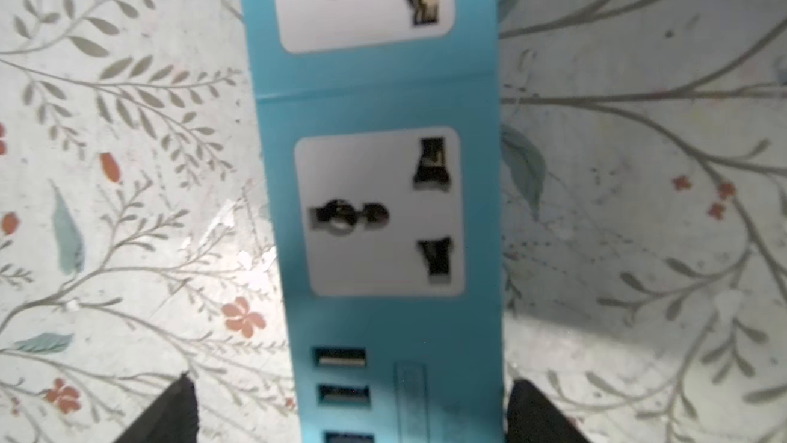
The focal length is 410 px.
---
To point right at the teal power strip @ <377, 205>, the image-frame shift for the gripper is up.
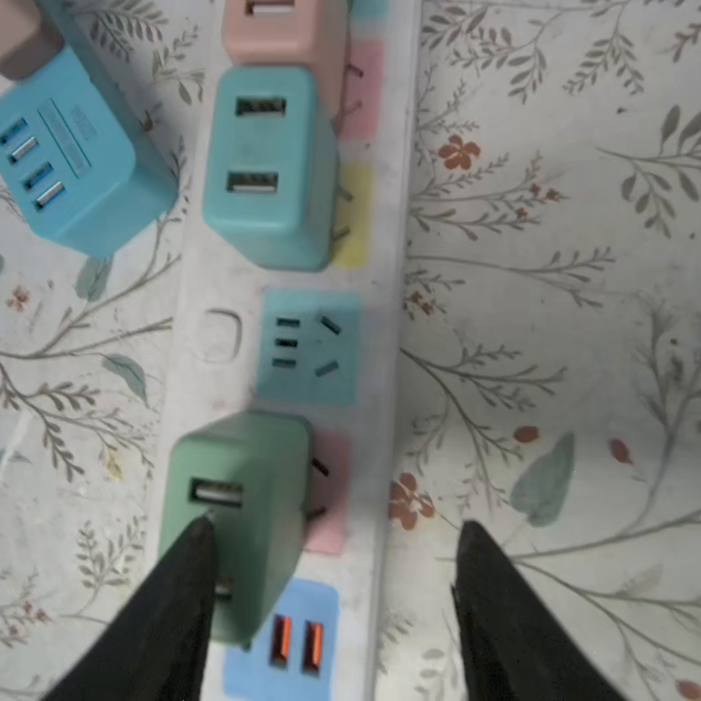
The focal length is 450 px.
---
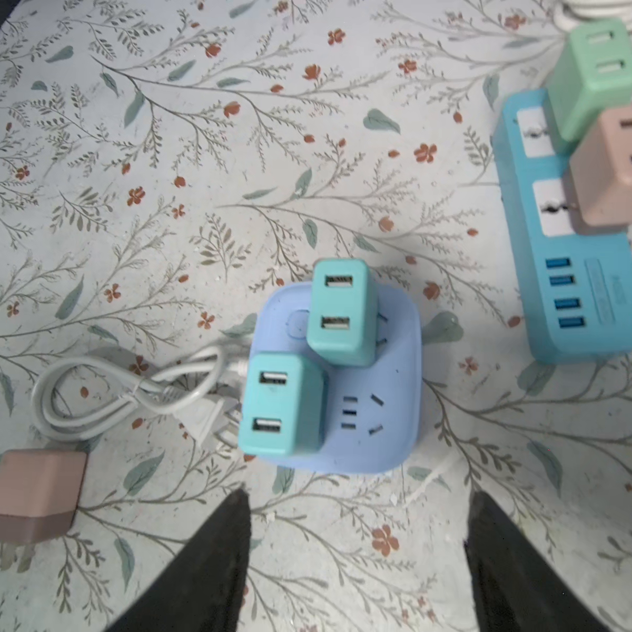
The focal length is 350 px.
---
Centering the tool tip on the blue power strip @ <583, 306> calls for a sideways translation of 4.6 in right.
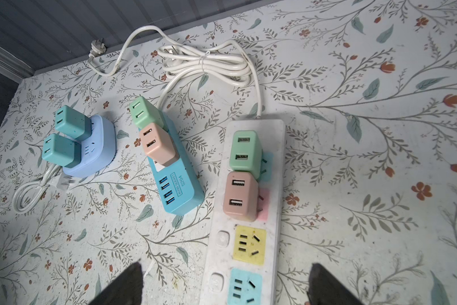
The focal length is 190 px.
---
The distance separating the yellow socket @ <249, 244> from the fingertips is 4.8 in.
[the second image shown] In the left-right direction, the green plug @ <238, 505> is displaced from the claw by 0.8 in left.
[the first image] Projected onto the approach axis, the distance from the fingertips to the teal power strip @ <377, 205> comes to 0.5 in.
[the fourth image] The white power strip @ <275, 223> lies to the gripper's right.
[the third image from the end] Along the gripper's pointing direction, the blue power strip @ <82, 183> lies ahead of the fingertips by 4.1 in.
